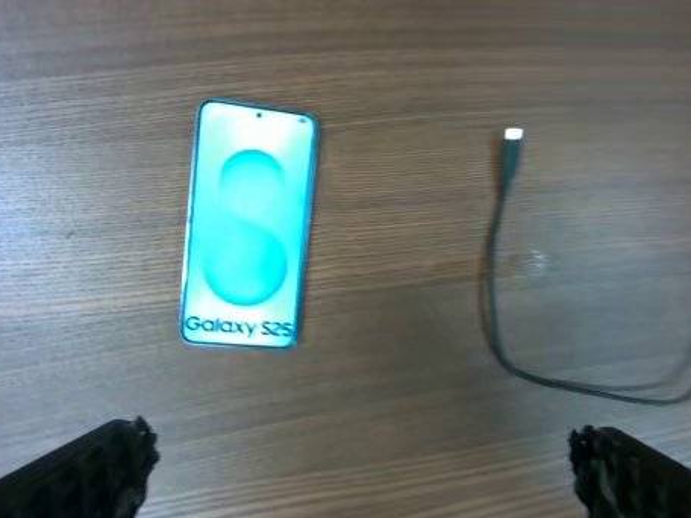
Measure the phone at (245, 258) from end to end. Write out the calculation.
Actual span ≈ 14.4 cm
Edge pixels: (238, 345), (259, 106)
Apparent span = √((259 − 238)² + (345 − 106)²) = 240 px
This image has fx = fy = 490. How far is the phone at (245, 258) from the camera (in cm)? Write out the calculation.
Distance from the camera = focal length × actual span ÷ apparent span = 490 × 14.4 ÷ 240 = 29.4 cm
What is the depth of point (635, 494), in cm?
8.2
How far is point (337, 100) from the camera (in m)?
0.31
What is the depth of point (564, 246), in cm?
35.4
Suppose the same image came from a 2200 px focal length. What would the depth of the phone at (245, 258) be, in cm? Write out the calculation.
Distance from the camera = focal length × actual span ÷ apparent span = 2200 × 14.4 ÷ 240 = 132.0 cm
